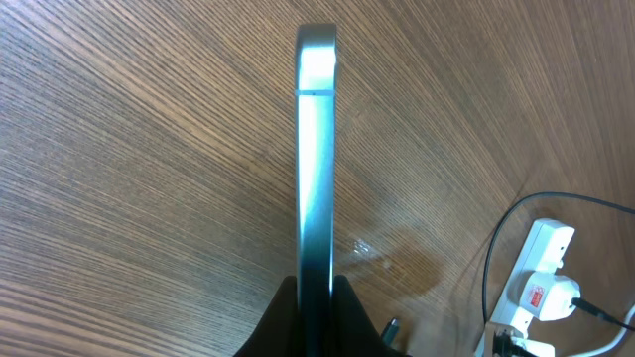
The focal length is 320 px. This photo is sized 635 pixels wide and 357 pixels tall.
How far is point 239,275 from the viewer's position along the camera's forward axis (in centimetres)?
23.6

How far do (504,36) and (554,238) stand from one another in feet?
0.80

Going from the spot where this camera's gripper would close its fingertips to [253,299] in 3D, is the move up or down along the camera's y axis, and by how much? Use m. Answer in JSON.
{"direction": "down", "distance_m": 0.059}

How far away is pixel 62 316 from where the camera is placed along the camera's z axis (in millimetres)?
193

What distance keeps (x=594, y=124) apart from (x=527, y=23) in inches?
7.35

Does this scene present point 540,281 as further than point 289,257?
Yes

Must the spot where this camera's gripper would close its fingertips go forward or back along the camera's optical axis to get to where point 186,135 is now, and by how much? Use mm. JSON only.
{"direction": "forward", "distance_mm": 95}

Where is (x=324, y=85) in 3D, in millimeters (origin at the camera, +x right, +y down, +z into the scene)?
(1, -19, 64)

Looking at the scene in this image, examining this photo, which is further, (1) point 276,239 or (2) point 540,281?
(2) point 540,281

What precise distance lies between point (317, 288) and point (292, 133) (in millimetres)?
155

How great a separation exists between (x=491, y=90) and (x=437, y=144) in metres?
0.07

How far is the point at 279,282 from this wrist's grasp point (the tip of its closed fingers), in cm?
16.7

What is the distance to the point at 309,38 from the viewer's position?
0.06m

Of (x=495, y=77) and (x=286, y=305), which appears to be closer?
(x=286, y=305)

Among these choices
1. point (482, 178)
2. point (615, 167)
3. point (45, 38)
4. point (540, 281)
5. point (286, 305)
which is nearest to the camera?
point (286, 305)

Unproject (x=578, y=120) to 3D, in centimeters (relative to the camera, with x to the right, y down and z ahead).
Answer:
(29.3, -6.7, 35.8)

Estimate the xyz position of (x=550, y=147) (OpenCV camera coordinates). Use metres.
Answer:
(0.256, -0.036, 0.351)

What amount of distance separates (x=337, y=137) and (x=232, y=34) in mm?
97

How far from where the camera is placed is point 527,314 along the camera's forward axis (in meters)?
0.40

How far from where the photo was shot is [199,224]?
211mm

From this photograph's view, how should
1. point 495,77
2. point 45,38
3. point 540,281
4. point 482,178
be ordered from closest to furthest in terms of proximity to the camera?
point 45,38 < point 495,77 < point 482,178 < point 540,281

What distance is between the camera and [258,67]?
196mm

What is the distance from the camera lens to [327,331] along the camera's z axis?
77 millimetres

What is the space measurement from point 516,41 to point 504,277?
0.28m

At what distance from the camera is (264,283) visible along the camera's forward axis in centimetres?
24.7

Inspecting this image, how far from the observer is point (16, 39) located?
5.78 inches

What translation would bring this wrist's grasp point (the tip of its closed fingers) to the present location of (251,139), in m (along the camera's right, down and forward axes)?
(-0.042, -0.060, 0.113)
